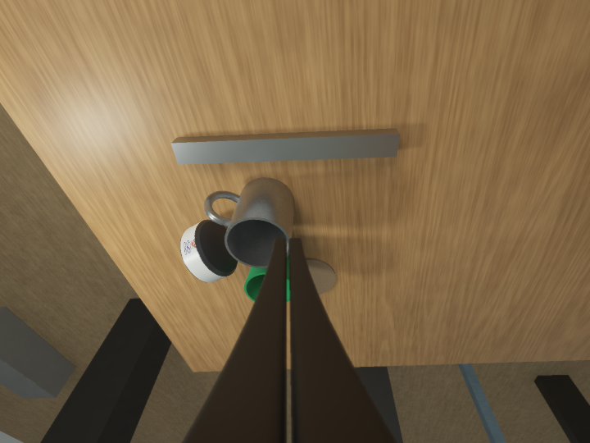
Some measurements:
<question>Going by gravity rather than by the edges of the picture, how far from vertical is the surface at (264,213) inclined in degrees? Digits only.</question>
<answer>0</answer>
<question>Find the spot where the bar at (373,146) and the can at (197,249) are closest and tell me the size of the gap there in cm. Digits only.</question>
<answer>8</answer>
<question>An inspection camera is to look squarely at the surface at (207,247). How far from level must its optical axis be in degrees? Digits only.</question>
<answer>0</answer>
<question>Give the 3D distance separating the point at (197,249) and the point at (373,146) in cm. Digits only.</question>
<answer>25</answer>
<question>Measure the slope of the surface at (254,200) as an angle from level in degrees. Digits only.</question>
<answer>90</answer>
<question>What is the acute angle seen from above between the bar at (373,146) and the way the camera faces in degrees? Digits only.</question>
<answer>83</answer>
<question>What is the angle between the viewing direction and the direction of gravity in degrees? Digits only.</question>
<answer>37</answer>
